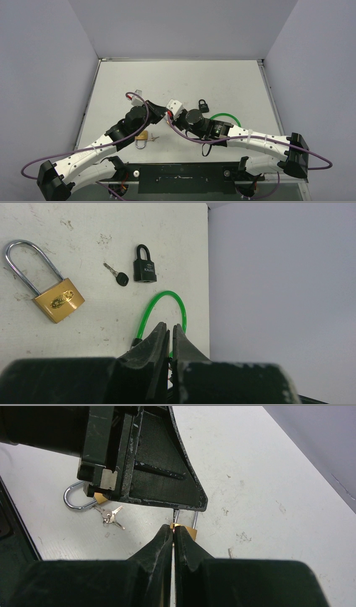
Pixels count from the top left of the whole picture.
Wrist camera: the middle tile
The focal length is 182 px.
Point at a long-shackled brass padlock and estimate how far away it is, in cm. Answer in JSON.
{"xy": [58, 298], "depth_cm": 26.1}
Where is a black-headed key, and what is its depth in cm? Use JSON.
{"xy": [119, 277], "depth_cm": 37.1}
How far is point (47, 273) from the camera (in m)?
0.264
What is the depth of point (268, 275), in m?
0.720
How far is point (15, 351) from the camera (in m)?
0.231
